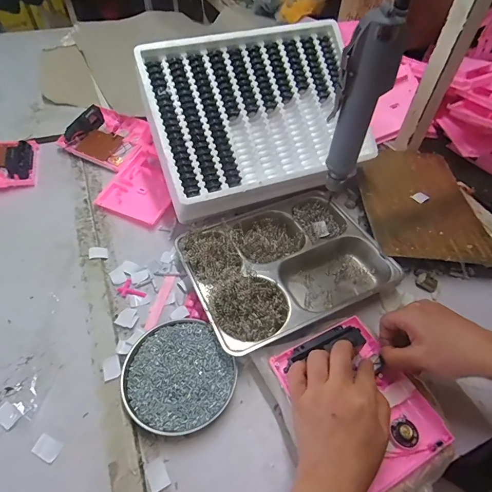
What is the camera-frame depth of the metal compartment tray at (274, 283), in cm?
51.2
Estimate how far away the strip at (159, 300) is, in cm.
49.8
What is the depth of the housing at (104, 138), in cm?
70.2
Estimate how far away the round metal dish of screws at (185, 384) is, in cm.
42.2
